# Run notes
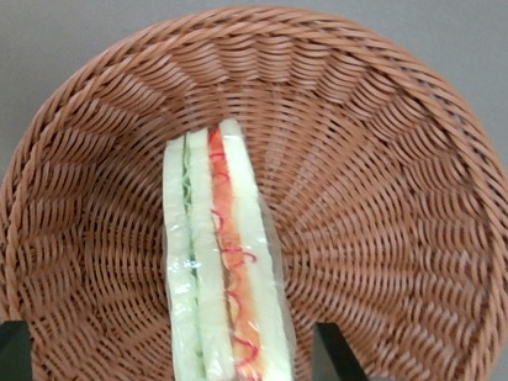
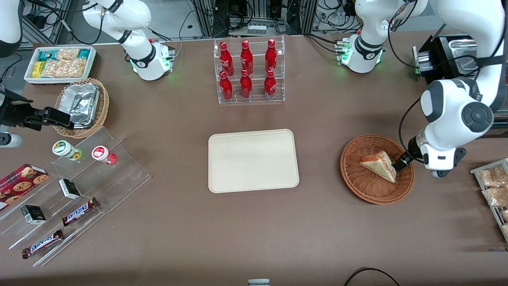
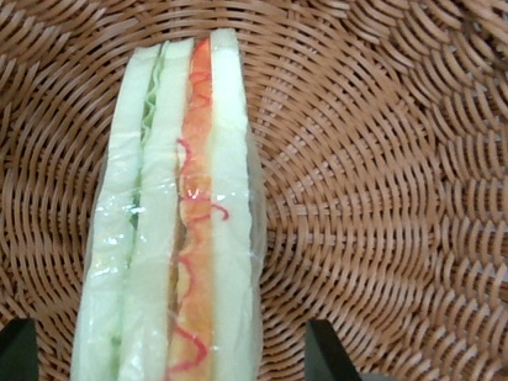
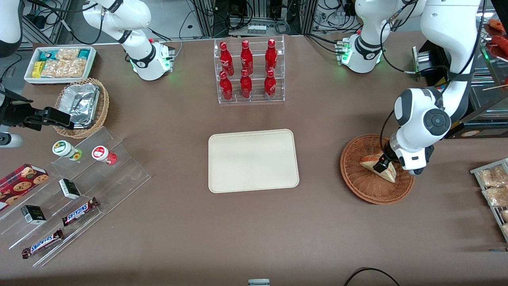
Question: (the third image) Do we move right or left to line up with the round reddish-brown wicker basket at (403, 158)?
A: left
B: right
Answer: B

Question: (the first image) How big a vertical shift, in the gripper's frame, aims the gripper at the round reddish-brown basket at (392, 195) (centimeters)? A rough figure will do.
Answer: 2 centimetres up.

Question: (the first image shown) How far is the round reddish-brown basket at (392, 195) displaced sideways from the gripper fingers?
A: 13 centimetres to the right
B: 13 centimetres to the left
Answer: A

